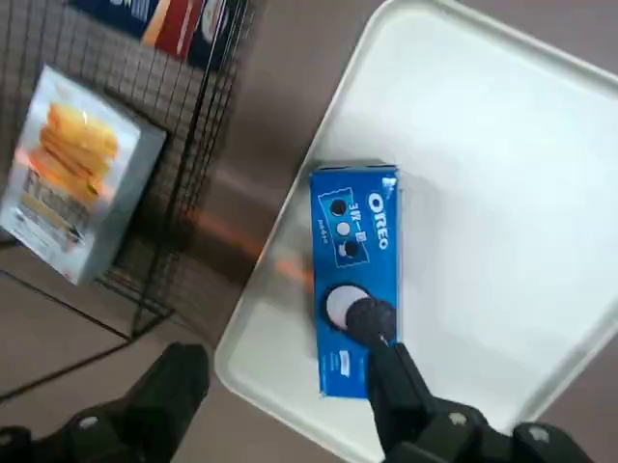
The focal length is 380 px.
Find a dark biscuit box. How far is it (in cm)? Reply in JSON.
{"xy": [354, 207], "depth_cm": 25.2}
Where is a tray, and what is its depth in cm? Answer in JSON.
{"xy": [494, 122], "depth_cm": 26.9}
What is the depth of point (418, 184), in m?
0.293
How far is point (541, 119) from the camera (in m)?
0.262
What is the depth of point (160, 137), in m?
0.315
